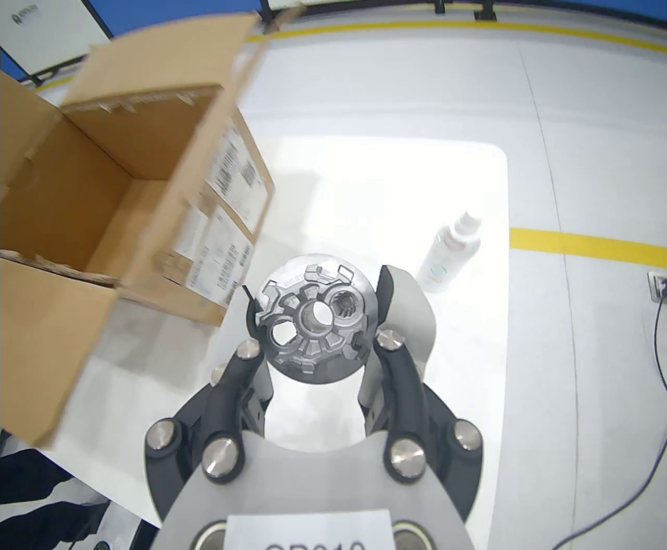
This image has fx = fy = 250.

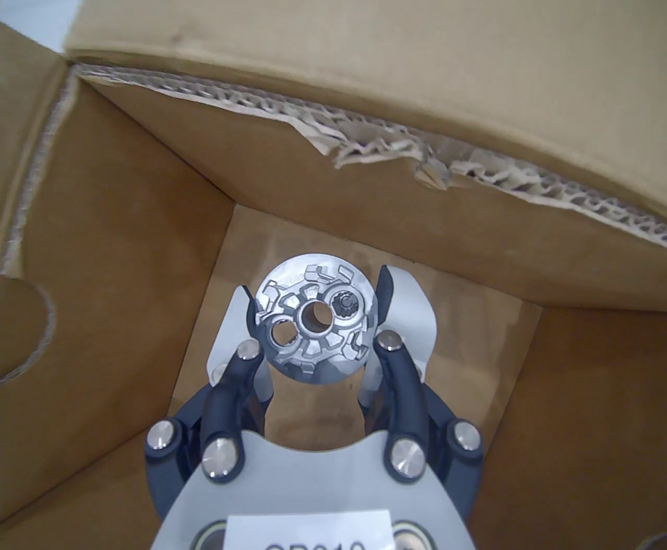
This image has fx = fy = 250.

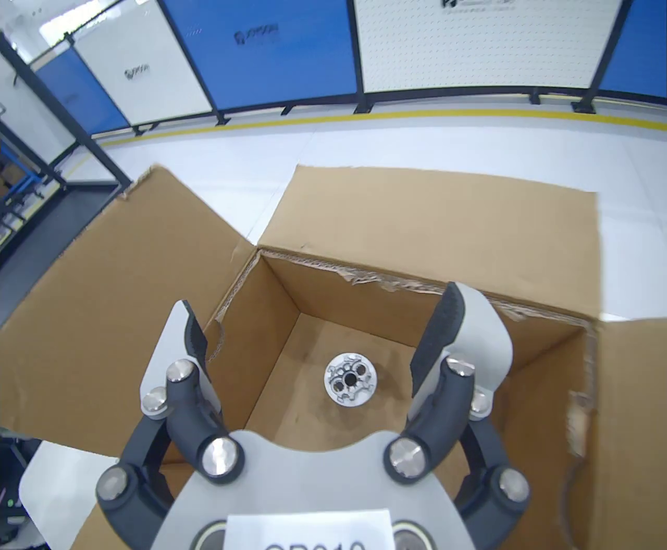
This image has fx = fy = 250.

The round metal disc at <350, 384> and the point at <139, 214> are 11 inches apart.
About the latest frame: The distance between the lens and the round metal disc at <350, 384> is 11 inches.
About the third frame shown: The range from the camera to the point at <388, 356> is 13 inches.
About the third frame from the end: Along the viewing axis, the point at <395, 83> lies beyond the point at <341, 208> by 42 inches.
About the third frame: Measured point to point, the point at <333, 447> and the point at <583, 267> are 12 inches apart.
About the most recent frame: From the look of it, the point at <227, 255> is 10 inches from the camera.
